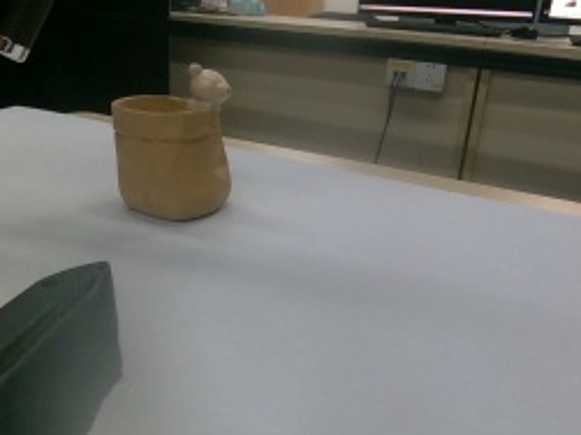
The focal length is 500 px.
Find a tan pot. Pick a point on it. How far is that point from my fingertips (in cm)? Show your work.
Where the fingertips would meet: at (353, 283), depth ~ 11.2 cm
Tan pot: at (172, 167), depth ~ 35.1 cm
Ahead = object depth - fingertip depth = 35.1 - 11.2 = 23.9 cm
Right of the fingertips ~ -10.7 cm
Down from the fingertips ~ -6.3 cm
Total distance = sqrt(ahead**2 + right**2 + down**2) = sqrt(23.9**2 + (-10.7)**2 + (-6.3)**2) = 26.9 cm
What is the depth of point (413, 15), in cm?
172.8
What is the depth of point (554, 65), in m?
1.28
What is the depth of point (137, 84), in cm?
134.2
